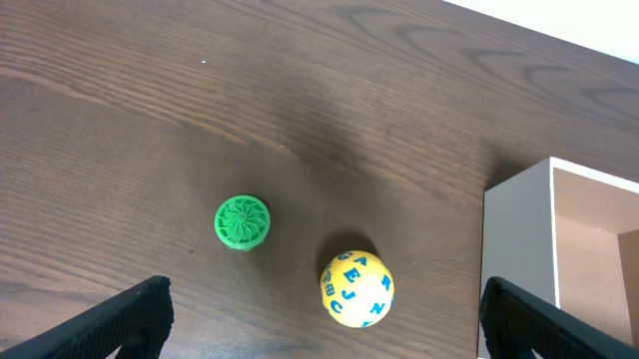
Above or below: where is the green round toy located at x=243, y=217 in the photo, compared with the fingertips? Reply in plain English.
In the photo, the green round toy located at x=243, y=217 is above the fingertips.
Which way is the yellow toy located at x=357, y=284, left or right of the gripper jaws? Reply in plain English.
Looks like right.
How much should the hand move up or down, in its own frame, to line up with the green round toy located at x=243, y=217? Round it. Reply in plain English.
It's 10 cm down in the gripper's frame.
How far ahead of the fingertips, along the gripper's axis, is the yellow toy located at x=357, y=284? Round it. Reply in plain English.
About 13 cm, forward only.
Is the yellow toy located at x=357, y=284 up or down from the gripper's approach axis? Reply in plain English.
Move down.
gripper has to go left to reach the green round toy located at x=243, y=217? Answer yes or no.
yes
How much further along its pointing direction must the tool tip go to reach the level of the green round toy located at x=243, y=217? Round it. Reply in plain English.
About 19 cm, forward only.
